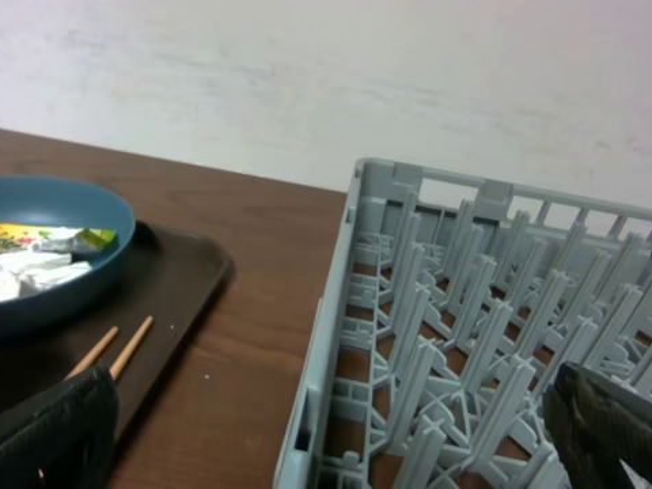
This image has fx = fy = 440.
**Question:** side-to-side offset of the black tray at pixel 175,276 from fingertips
Use a full sentence.
**Answer:** Taken left-right from the claw, the black tray at pixel 175,276 is located 137mm left.

**Question:** How much more must the gripper move forward for its fingers to be level with the white tissue at pixel 19,273? Use a full sentence.
**Answer:** Depth-wise, along the approach, the white tissue at pixel 19,273 lies in front of the fingers by 218mm.

**Question:** Measured only along the gripper's pointing direction, how far away from the fingertips is the black tray at pixel 175,276? Use a full sentence.
**Answer:** The approach depth from the fingertips to the black tray at pixel 175,276 is about 279mm.

**Question:** From the wrist camera view, is the white tissue at pixel 19,273 on the gripper's left side?
**Answer:** Yes

**Question:** 140mm forward along the gripper axis — would that still leave it short of the large blue plate at pixel 44,201?
**Answer:** Yes

